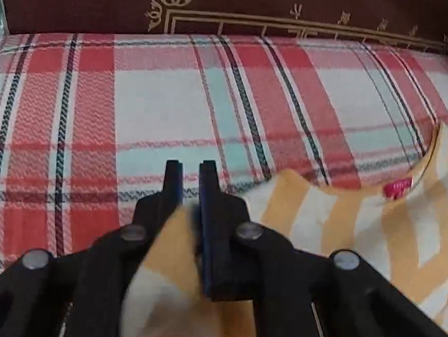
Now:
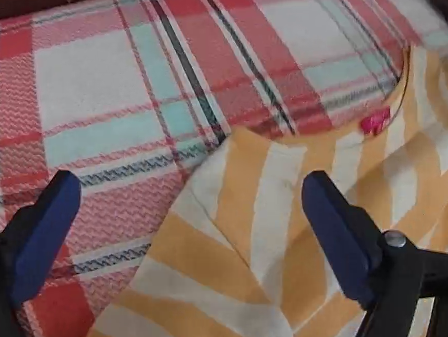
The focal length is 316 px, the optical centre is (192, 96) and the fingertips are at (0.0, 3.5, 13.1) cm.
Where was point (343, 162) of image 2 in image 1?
[366, 216]
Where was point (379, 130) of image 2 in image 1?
[399, 196]
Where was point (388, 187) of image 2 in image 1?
[398, 247]
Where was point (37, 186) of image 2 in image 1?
[104, 191]
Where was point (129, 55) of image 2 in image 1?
[201, 93]
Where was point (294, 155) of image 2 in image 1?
[327, 201]
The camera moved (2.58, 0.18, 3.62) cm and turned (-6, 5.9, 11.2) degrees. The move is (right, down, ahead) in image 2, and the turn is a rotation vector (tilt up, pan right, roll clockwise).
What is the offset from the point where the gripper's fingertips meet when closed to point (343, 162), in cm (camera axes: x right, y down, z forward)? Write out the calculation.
In image 1: (366, 216)
Lens distortion: too large to triangulate
Depth by eye ≈ 21.3 cm
Right of the camera ≈ 11.3 cm
Down from the camera ≈ 4.9 cm
Offset = (right, down, depth) − fingertips = (11.3, 4.9, 21.3) − (0.0, 3.5, 13.1) = (11.3, 1.4, 8.2) cm
Would closing now pinch that exact spot? no
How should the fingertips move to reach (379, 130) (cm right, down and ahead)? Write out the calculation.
In image 1: (399, 196)
Lens distortion: too large to triangulate
Depth by eye ≈ 22.8 cm
Right of the camera ≈ 15.5 cm
Down from the camera ≈ 2.9 cm
Offset = (right, down, depth) − fingertips = (15.5, 2.9, 22.8) − (0.0, 3.5, 13.1) = (15.5, -0.6, 9.7) cm
Would closing now pinch that exact spot? no
